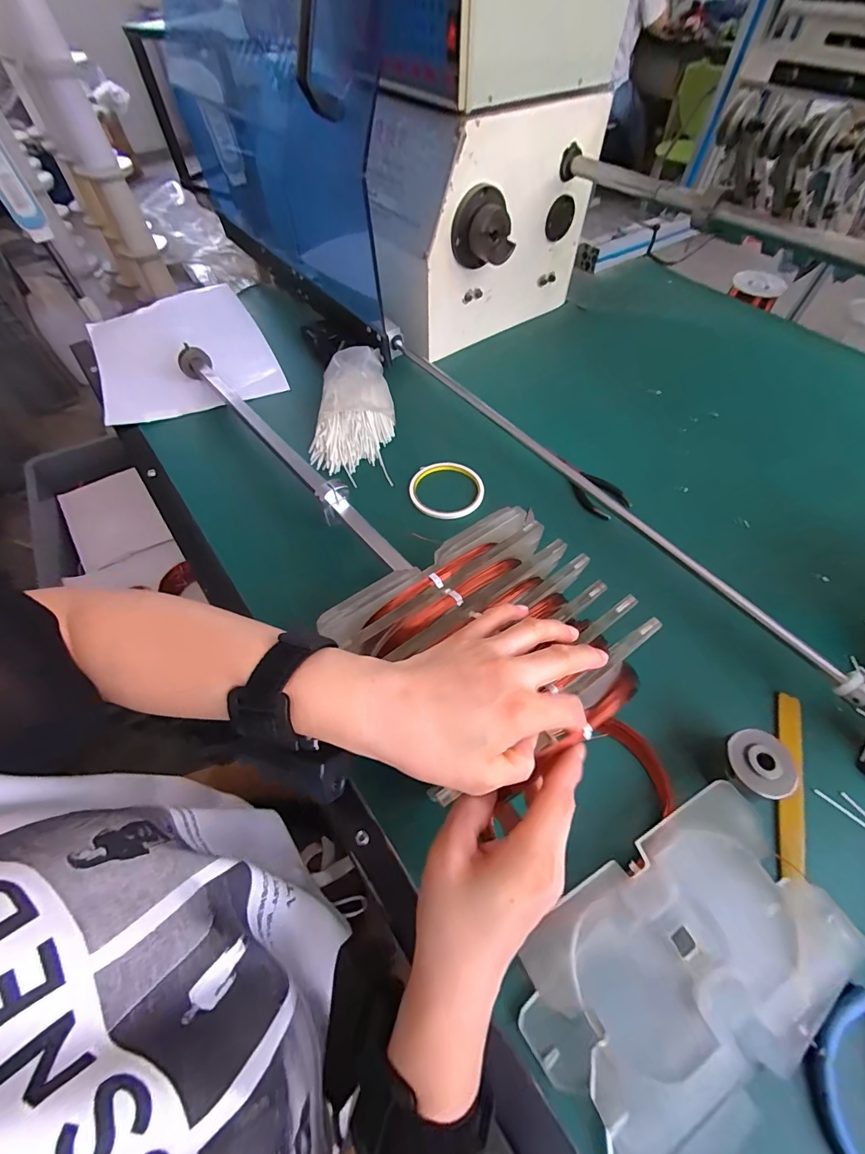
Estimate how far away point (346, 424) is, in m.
0.545
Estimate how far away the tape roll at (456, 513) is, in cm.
51.5
